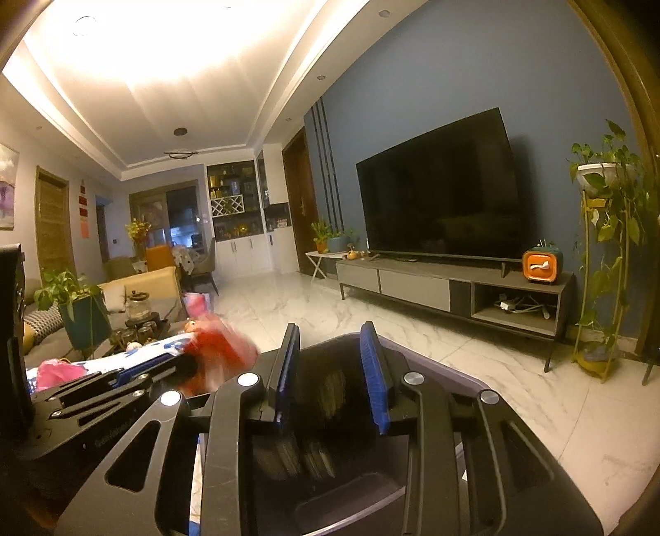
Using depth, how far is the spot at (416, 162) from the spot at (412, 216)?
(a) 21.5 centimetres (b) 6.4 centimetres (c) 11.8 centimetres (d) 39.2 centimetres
(d) 39.2 centimetres
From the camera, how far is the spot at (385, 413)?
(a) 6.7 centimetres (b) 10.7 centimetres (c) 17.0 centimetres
(a) 6.7 centimetres
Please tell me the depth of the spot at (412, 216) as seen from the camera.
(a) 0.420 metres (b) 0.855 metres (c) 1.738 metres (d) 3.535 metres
(c) 1.738 metres
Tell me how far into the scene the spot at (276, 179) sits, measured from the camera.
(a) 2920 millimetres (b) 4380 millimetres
(b) 4380 millimetres
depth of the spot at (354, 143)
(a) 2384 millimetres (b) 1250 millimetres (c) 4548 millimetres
(a) 2384 millimetres
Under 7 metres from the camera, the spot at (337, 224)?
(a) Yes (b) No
(a) Yes
